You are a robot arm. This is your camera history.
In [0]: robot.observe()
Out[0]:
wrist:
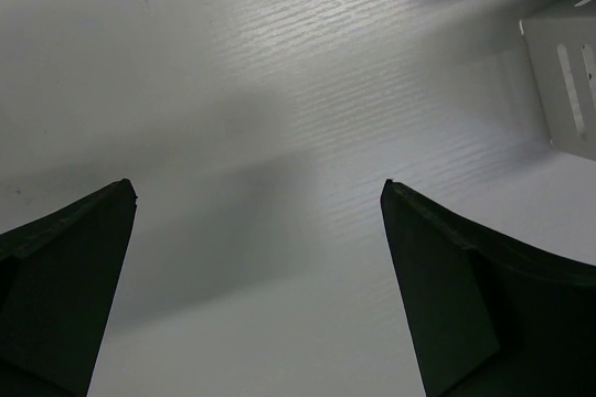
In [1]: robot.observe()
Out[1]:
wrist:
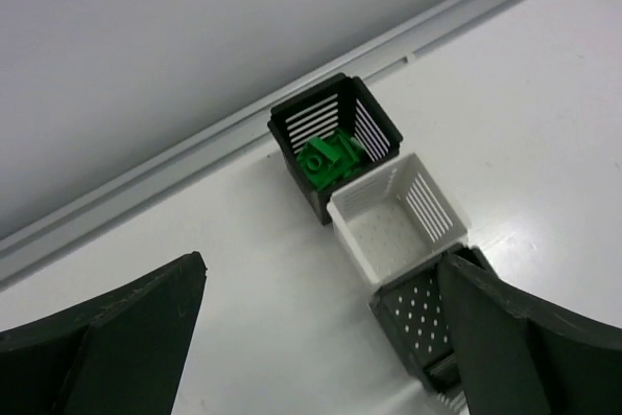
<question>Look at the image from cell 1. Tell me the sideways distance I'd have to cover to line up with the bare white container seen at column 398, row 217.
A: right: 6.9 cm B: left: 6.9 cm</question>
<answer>A</answer>
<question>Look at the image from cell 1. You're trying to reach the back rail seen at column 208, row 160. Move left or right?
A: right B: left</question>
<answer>B</answer>
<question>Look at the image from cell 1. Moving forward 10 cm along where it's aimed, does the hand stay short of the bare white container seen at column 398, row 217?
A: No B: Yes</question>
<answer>B</answer>
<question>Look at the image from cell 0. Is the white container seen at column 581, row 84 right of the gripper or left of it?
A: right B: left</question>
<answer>A</answer>
